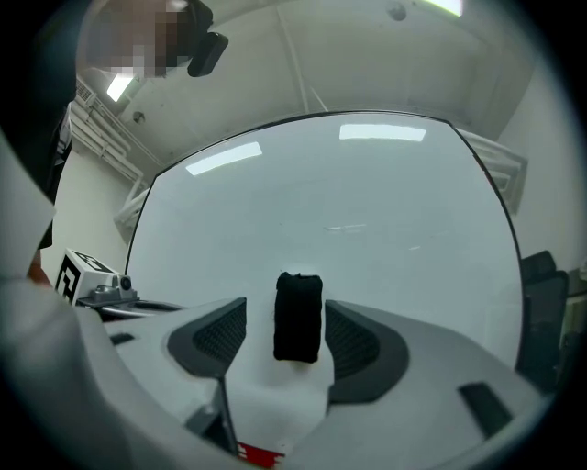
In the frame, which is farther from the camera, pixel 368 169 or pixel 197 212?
pixel 197 212

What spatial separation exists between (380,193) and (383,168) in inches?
2.60

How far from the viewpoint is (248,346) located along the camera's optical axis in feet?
0.586

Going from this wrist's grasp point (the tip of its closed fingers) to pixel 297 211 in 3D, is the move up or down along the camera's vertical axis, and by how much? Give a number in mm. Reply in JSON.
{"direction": "up", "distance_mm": 92}

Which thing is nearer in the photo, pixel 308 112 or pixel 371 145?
pixel 371 145

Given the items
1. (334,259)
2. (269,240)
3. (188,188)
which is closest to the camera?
(334,259)

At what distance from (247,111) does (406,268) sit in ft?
7.083

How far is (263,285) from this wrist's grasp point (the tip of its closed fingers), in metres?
0.109

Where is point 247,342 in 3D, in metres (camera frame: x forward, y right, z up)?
(0.181, -0.068, -0.171)

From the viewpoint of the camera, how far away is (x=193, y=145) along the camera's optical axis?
170.2cm

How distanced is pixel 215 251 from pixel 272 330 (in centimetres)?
17.5

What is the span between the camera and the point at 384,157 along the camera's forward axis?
240 mm

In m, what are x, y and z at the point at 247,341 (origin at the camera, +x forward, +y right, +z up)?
(0.181, -0.068, -0.170)

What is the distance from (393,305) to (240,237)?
0.268 m

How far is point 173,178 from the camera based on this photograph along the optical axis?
398 mm

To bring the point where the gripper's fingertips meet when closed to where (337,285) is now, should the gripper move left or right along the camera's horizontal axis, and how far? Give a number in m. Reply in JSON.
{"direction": "right", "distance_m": 0.073}

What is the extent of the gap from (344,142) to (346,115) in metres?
0.143

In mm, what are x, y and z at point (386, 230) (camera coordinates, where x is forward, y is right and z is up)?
(194, 152, 5)

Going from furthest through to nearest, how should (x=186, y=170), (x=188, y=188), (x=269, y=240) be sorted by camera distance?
(x=186, y=170)
(x=188, y=188)
(x=269, y=240)

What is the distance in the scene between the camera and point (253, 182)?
11.25 inches

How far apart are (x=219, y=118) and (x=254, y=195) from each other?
206.8 centimetres

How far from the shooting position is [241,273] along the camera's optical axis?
22.1 centimetres

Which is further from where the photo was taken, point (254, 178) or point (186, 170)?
point (186, 170)

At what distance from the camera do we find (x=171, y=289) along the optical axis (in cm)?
24.2

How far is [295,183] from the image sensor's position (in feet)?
0.854

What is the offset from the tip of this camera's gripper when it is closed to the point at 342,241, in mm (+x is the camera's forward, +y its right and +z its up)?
(98, 87, 41)

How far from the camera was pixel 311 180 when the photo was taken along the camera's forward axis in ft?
0.837
